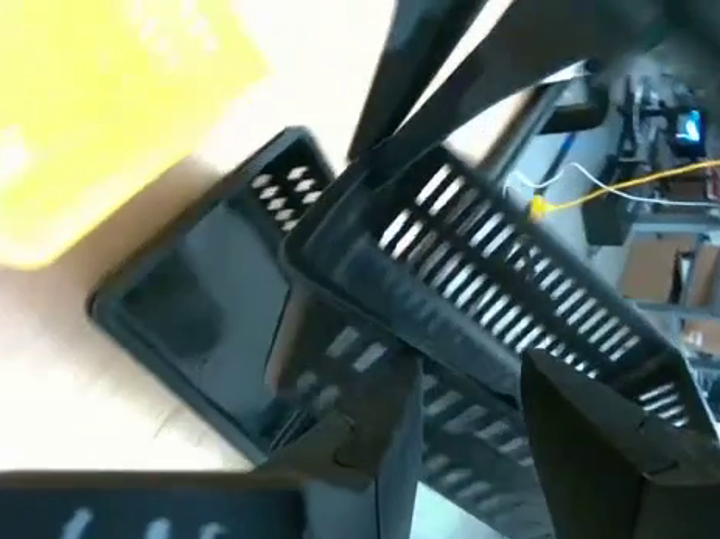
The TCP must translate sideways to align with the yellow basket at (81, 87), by 5.7 in to the left.
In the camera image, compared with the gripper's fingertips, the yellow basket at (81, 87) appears higher.
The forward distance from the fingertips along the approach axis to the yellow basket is 4.5 in.
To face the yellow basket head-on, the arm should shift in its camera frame up.
